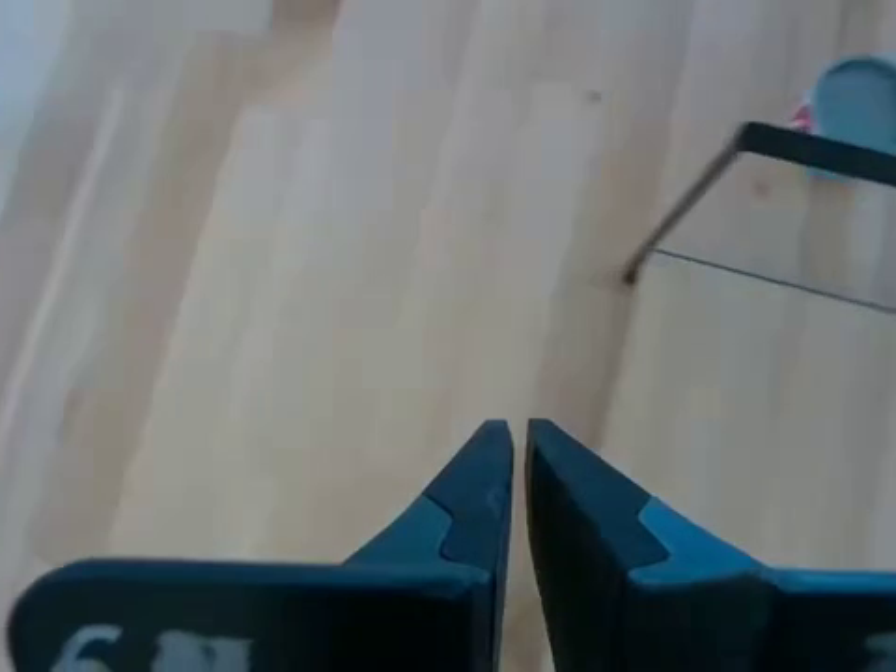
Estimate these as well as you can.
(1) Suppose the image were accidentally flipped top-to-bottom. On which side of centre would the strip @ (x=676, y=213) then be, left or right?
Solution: right
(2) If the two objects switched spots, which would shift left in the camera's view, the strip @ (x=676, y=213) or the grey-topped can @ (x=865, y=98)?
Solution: the grey-topped can
